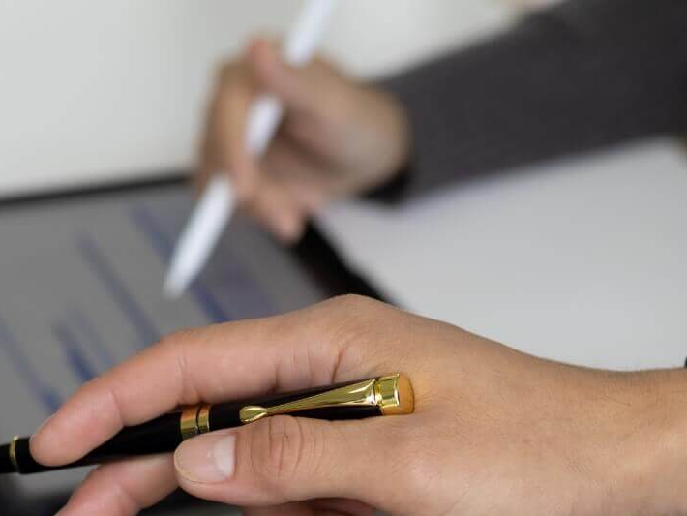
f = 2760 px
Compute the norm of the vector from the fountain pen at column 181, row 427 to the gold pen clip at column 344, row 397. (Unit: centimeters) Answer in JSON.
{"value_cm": 5.2}
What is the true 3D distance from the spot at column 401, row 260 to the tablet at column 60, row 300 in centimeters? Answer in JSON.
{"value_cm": 15.1}
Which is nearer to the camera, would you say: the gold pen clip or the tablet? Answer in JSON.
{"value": "gold pen clip"}
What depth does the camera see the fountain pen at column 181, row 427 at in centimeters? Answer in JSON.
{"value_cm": 76.8}
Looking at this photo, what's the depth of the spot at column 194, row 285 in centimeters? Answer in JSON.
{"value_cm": 104.4}
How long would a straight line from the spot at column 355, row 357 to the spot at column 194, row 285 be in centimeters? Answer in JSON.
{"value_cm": 29.3}
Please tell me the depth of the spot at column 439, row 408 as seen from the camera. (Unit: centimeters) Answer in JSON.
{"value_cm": 74.7}
